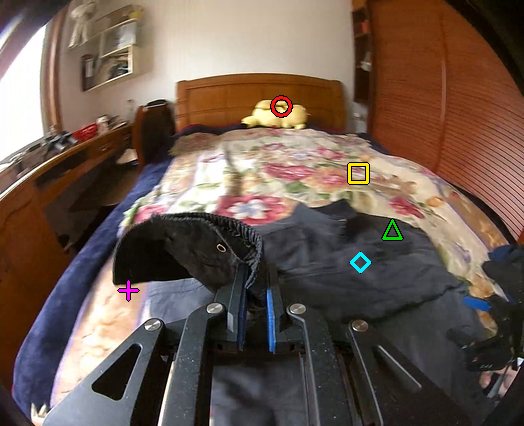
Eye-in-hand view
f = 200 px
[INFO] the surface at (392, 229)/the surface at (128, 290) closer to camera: surface at (128, 290)
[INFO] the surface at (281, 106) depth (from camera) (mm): 1262
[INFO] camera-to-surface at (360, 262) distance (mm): 364
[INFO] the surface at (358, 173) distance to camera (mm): 788
